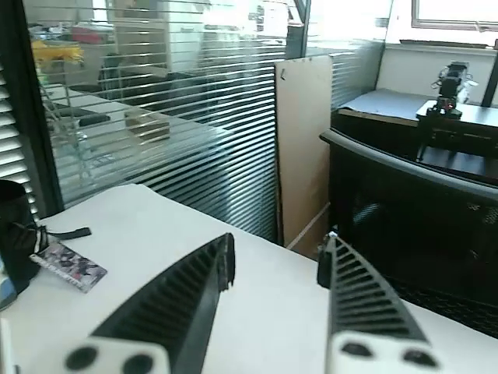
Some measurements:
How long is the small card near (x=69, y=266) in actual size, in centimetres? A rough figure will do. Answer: 9 centimetres.
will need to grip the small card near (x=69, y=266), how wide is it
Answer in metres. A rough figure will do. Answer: 0.05 metres.
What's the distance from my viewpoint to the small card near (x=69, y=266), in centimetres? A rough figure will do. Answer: 53 centimetres.
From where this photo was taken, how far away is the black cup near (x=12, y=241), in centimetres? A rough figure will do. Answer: 48 centimetres.
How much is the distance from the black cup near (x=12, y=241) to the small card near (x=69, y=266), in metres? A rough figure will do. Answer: 0.09 metres.
